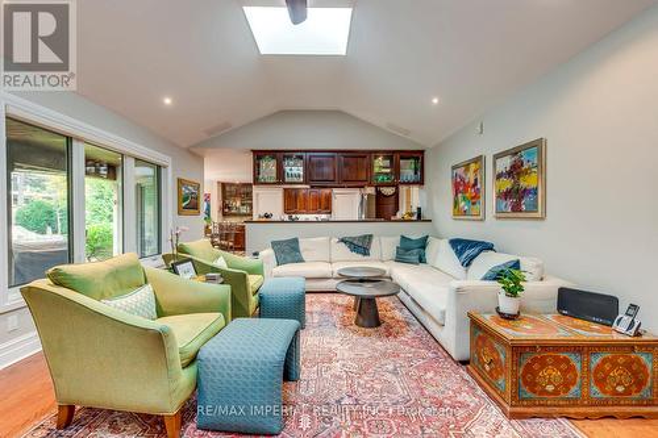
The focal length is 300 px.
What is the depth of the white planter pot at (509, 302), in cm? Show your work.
Edge pixels: (505, 291), (505, 313)
Physical span ~ 16.0 cm
Apparent span = 313 - 291 = 22 px
Depth = focal length * physical span / apparent span = 300 * 16.0 / 22 = 218.2 cm
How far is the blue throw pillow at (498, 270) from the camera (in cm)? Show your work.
Edge pixels: (481, 279), (520, 262)
Physical span ~ 37.3 cm
Apparent span = sqrt((520 - 481)**2 + (279 - 262)**2) = 43 px
Depth = focal length * physical span / apparent span = 300 * 37.3 / 43 = 260.2 cm
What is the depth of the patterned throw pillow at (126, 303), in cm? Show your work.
Edge pixels: (102, 301), (156, 302)
Physical span ~ 35.3 cm
Apparent span = sqrt((156 - 102)**2 + (302 - 301)**2) = 54 px
Depth = focal length * physical span / apparent span = 300 * 35.3 / 54 = 196.1 cm
